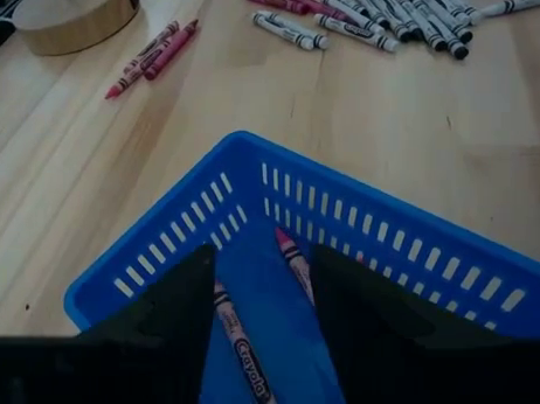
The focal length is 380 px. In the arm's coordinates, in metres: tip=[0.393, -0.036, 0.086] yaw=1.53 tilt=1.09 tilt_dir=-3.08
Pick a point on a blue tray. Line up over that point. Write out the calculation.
Blue tray: at (256, 188)
Going straight down, the gripper lands at: (292, 360)
Offset right in the picture ≈ -0.009 m
Offset up in the picture ≈ 0.079 m
Picture right, in the arm's axes = (cos(yaw), sin(yaw)) = (cos(1.53), sin(1.53)) = (0.041, 0.999)
Picture up, in the arm's axes = (-sin(yaw), cos(yaw)) = (-0.999, 0.041)
Move = offset right × picture right + offset up × picture up = -0.009 × (0.041, 0.999) + 0.079 × (-0.999, 0.041) = (-0.079, -0.006) m
New position = tip + move = (0.393, -0.036) + (-0.079, -0.006) = (0.314, -0.042) m
Distance to move = √((-0.079)² + (-0.006)²) = 0.079 m
Lined up before the move (within 0.02 m)? 0.079 ≥ 0.02, so no
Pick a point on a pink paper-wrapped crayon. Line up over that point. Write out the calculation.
Pink paper-wrapped crayon: at (186, 34)
Going straight down, the gripper lands at: (292, 360)
Offset right in the picture ≈ -0.070 m
Offset up in the picture ≈ 0.303 m
Picture right, in the arm's axes = (cos(yaw), sin(yaw)) = (cos(1.53), sin(1.53)) = (0.041, 0.999)
Picture up, in the arm's axes = (-sin(yaw), cos(yaw)) = (-0.999, 0.041)
Move = offset right × picture right + offset up × picture up = -0.070 × (0.041, 0.999) + 0.303 × (-0.999, 0.041) = (-0.306, -0.058) m
New position = tip + move = (0.393, -0.036) + (-0.306, -0.058) = (0.087, -0.094) m
Distance to move = √((-0.306)² + (-0.058)²) = 0.311 m
Lined up before the move (within 0.02 m)? 0.311 ≥ 0.02, so no
